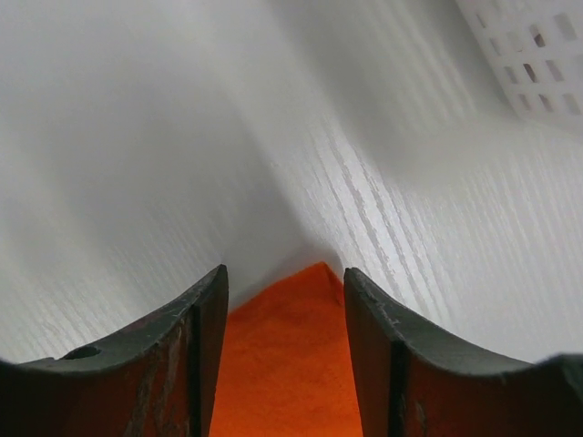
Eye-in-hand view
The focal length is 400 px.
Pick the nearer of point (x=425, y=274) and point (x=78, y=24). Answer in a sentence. When point (x=425, y=274) and point (x=78, y=24) are compared by distance to the camera, the closer is point (x=78, y=24).
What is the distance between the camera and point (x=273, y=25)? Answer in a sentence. From where the picture was taken, point (x=273, y=25) is about 0.14 m away.
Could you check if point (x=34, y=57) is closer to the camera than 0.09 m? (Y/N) N.
